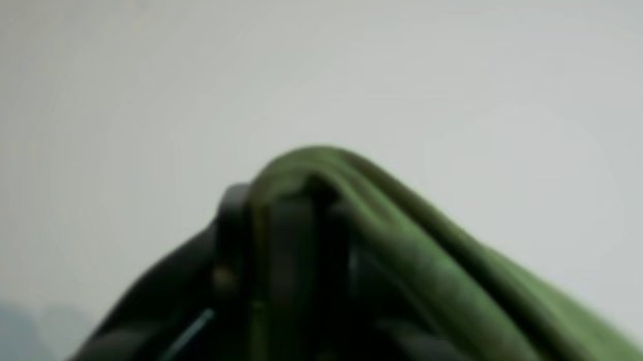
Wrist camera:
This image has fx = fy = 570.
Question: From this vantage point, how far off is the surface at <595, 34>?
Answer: Approximately 47.0 centimeters.

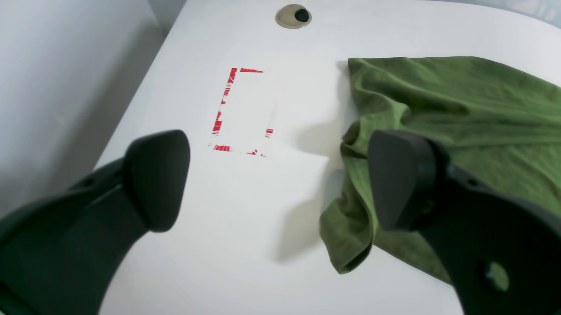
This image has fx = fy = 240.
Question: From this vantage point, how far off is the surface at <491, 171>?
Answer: Approximately 28.4 centimeters.

